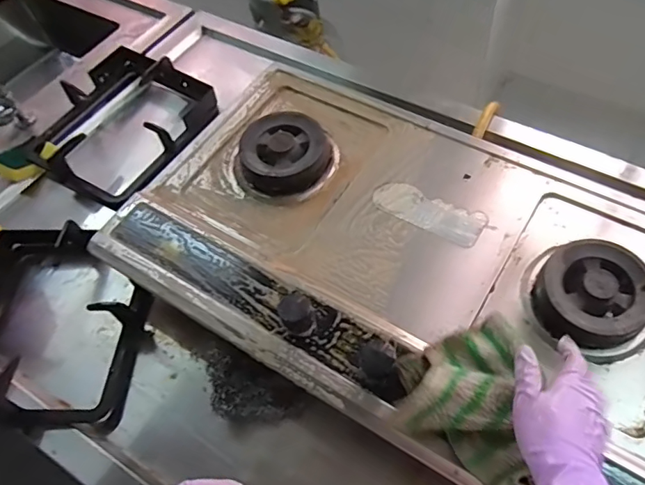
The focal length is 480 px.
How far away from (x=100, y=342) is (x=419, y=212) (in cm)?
49.2

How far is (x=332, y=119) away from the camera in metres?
0.755

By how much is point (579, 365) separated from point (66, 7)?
1.387 metres

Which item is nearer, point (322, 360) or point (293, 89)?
point (322, 360)

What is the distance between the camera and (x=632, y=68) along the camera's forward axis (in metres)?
1.742

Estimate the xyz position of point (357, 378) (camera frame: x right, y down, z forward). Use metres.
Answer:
(0.041, 0.153, 0.527)

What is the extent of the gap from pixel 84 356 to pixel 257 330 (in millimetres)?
314

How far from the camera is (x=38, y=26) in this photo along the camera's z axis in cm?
126.9

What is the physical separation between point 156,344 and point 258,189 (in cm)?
26.5

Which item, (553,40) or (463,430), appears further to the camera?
(553,40)

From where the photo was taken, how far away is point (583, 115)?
189.8 centimetres

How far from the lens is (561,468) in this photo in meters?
0.340

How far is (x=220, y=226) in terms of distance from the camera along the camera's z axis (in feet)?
2.216

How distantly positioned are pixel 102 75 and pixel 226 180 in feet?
1.374

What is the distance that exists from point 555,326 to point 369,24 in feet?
4.841

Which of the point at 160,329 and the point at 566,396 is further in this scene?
the point at 160,329

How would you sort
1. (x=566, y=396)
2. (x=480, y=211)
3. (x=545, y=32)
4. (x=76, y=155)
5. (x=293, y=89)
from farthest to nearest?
(x=545, y=32)
(x=76, y=155)
(x=293, y=89)
(x=480, y=211)
(x=566, y=396)

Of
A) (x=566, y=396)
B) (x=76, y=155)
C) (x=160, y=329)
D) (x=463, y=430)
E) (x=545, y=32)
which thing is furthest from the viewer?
(x=545, y=32)

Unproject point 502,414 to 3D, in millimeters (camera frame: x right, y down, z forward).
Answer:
(167, 160, 422)

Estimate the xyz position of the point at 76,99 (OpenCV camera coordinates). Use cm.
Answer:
(-44.3, -25.5, 94.2)

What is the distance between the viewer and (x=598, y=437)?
1.237 feet

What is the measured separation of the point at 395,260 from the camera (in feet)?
2.001

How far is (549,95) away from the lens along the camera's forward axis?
1.923 meters
